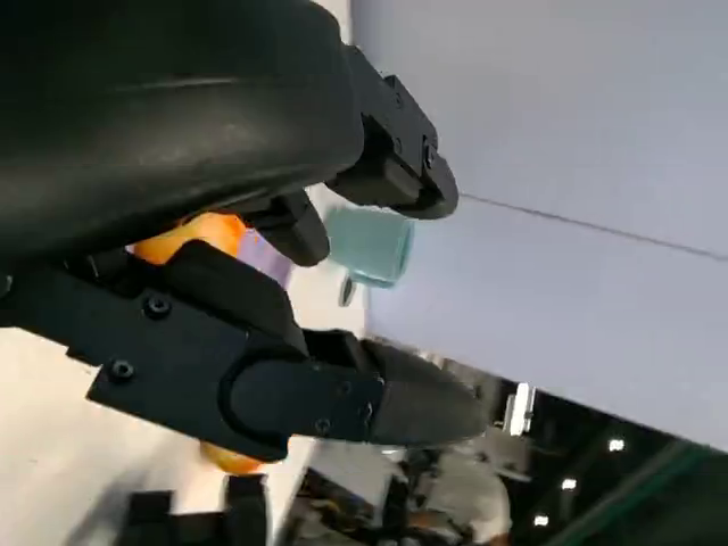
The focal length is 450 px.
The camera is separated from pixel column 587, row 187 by 0.49 m.
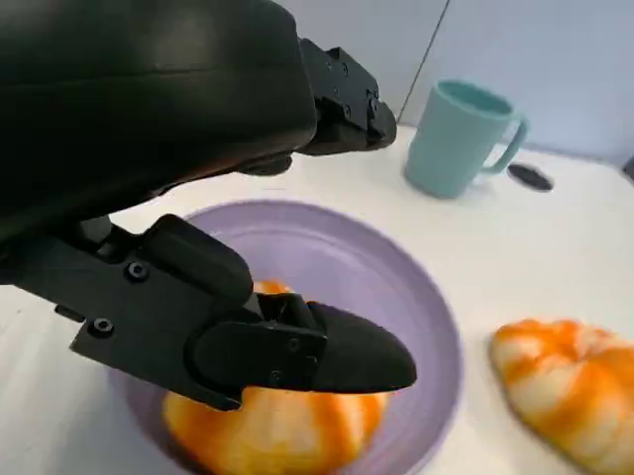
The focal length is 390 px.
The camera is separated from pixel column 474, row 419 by 0.22 m.
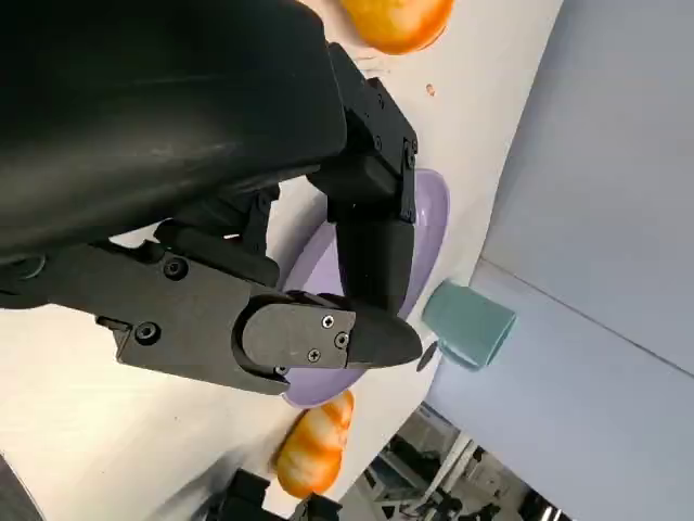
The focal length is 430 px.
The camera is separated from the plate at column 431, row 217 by 0.36 m.
